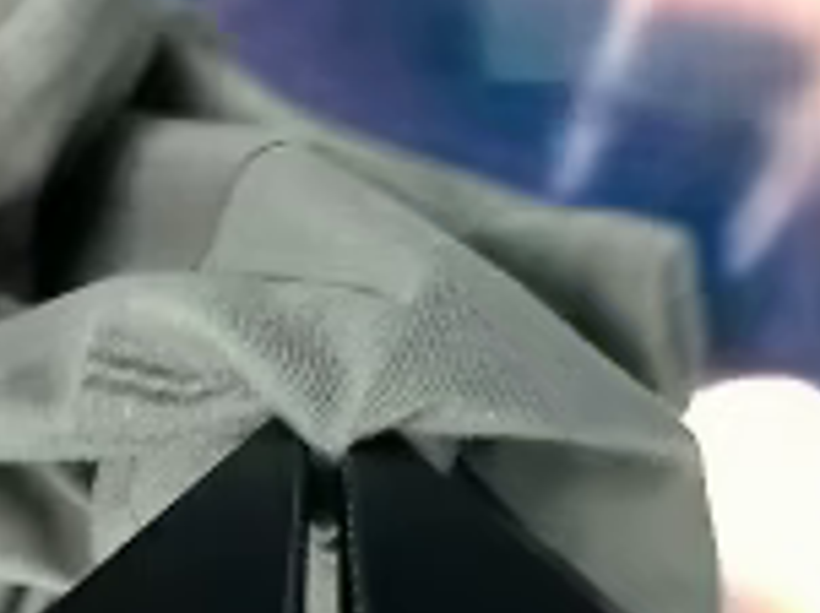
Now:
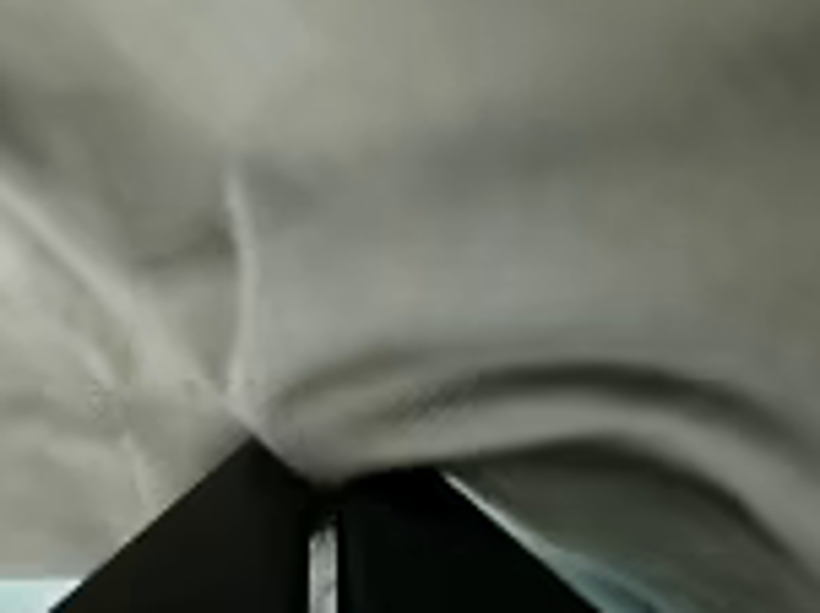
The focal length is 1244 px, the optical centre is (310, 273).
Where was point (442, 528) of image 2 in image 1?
on the gripper
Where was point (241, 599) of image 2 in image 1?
on the gripper
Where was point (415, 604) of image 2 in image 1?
on the gripper
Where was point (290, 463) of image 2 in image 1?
on the gripper
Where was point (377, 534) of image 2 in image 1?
on the gripper
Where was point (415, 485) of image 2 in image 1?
on the gripper
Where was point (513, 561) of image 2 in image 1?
on the gripper
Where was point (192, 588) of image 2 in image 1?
on the gripper
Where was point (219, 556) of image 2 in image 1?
on the gripper
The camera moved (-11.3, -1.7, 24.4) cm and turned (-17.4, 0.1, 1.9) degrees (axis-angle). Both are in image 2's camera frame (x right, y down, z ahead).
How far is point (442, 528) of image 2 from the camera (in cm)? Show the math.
Same point in image 1: it moves with the camera, so can't triangulate
Estimated depth ≈ 14.8 cm
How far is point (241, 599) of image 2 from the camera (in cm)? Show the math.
Same point in image 1: it moves with the camera, so can't triangulate
Estimated depth ≈ 13.2 cm
